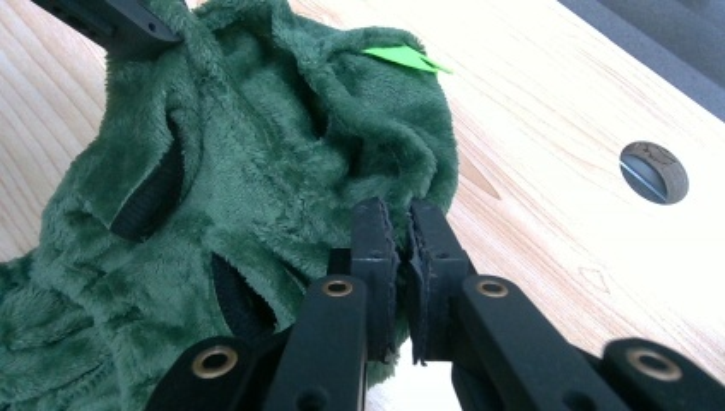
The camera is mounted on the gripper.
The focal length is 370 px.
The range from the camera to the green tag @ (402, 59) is 13.5 cm.
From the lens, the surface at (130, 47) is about 12.0 cm away.
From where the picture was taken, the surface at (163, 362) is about 14.2 cm away.
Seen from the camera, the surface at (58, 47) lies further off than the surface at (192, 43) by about 12.5 cm.
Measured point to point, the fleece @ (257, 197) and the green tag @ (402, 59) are 7.2 cm apart.
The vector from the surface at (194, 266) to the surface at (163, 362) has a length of 4.5 cm.
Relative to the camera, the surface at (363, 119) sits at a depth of 12.0 cm.
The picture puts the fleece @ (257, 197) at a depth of 12.2 cm.
